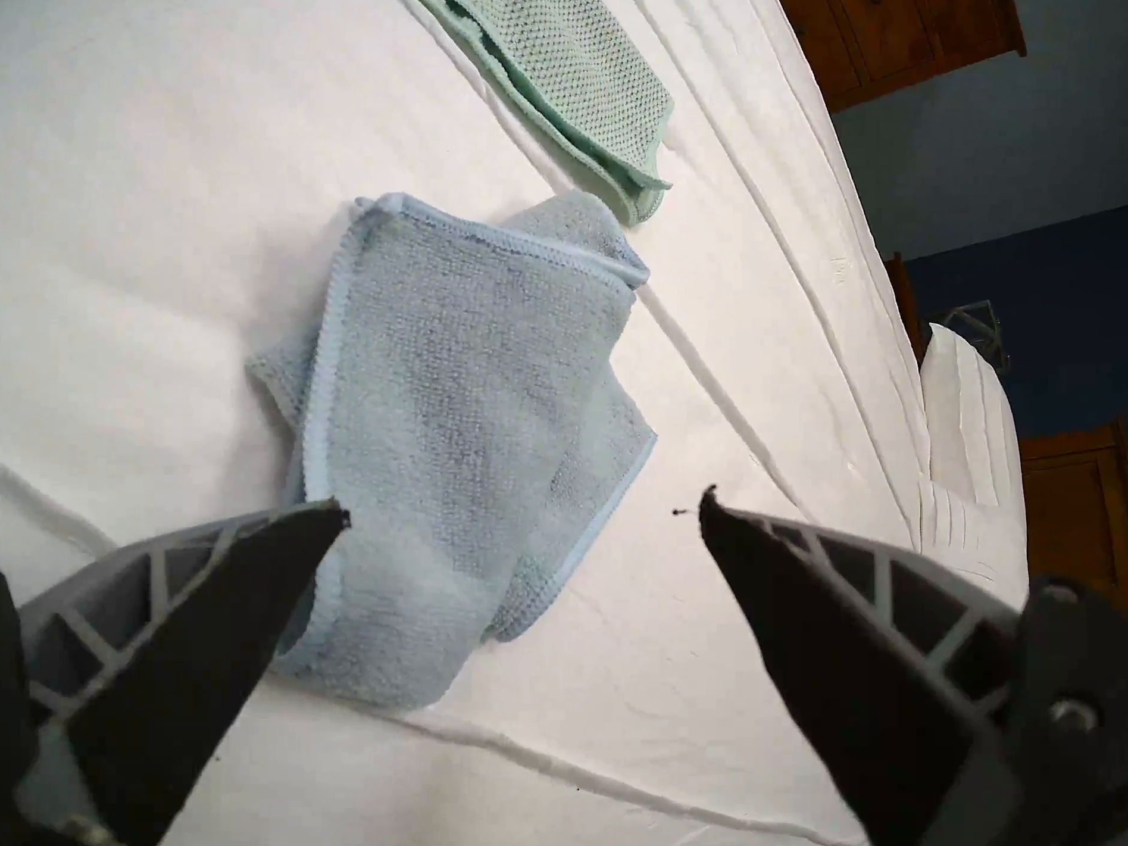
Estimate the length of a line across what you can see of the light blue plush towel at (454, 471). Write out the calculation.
Physical size ~ 12.6 cm
Endpoints: (444, 214), (462, 664)
Size in pixels = sqrt((462 - 444)**2 + (664 - 214)**2) = 450 px
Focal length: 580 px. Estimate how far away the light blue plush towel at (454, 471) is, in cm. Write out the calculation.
Depth = focal length * physical size / size in pixels = 580 * 12.6 / 450 = 16.2 cm
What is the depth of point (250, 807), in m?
0.117
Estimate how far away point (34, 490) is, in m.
0.105
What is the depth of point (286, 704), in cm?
13.0
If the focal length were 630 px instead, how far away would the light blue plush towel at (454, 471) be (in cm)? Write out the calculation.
Depth = focal length * physical size / size in pixels = 630 * 12.6 / 450 = 17.6 cm
